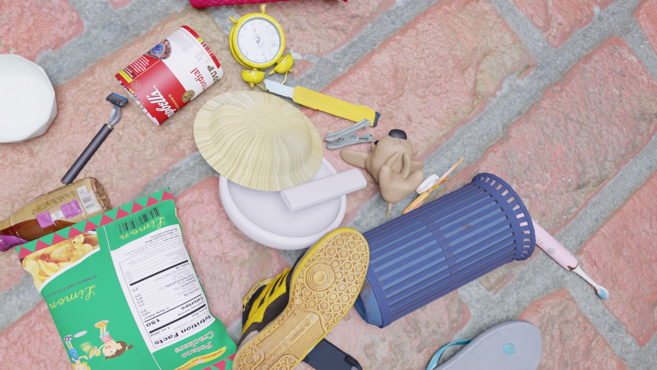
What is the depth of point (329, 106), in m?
0.71
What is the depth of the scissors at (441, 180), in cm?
70.5
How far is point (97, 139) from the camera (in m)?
0.65
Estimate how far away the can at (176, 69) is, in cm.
65.4
